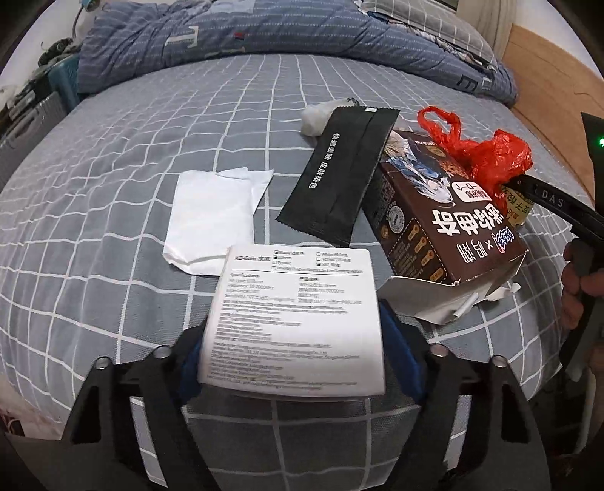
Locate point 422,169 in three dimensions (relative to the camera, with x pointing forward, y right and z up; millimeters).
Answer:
(140, 86, 55)

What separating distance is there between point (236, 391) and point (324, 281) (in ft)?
0.191

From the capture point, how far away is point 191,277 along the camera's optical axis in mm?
138

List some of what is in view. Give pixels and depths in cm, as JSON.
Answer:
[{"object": "white tissue", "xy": [211, 215], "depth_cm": 16.1}, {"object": "black wrapper", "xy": [340, 174], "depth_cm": 15.7}, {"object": "torn brown snack box", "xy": [434, 212], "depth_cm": 11.7}, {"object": "white printed box", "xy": [295, 302], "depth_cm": 9.3}, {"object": "crumpled white wad", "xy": [315, 117], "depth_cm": 19.9}]

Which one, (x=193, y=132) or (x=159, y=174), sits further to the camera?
(x=193, y=132)

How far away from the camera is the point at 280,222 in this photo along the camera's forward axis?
171 mm

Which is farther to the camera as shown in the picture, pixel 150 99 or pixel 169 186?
pixel 150 99

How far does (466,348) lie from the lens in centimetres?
11.1

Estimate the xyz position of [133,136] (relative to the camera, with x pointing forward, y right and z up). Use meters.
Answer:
(0.241, -0.238, 0.160)

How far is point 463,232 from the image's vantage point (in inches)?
4.28

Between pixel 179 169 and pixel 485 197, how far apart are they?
0.868 ft

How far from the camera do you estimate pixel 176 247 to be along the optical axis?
0.473ft

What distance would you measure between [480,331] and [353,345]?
112 millimetres

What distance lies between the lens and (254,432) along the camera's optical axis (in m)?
0.090

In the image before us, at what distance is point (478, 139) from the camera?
12.39 inches

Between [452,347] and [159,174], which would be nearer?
[452,347]

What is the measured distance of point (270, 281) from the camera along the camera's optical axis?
100 mm

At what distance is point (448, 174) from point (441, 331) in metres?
0.111
